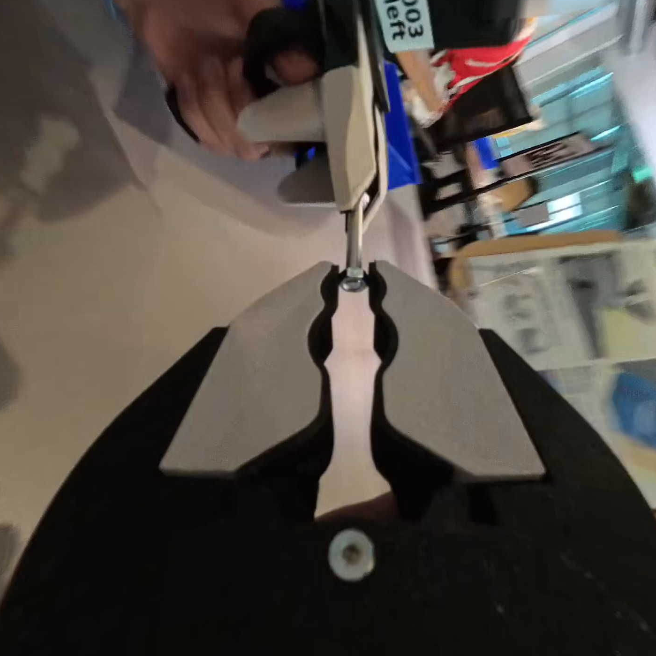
Taking the point at [354, 387] as the closer one, how much farther is the point at [389, 242]? The point at [389, 242] is 0.20m farther back.
is the camera less than 0.39m away from the point at [193, 132] Yes.
Who is nearer to the camera, the point at [456, 177] or the point at [637, 111]? Closer: the point at [456, 177]
Does the point at [476, 160] fall at a range of less than 5m from the camera? Yes.
